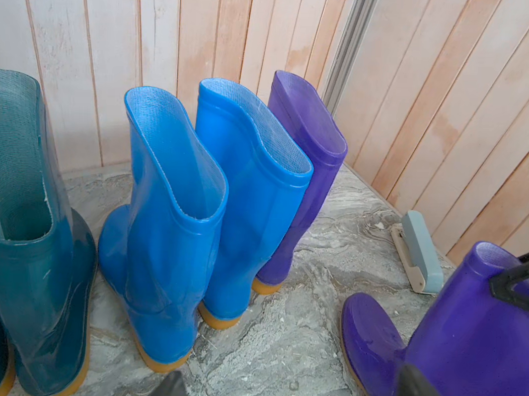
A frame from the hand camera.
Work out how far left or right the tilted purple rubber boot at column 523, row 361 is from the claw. 7.3 inches right
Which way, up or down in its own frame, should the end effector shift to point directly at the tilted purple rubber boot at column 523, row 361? down
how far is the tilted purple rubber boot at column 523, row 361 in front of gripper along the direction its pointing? 4.7 inches
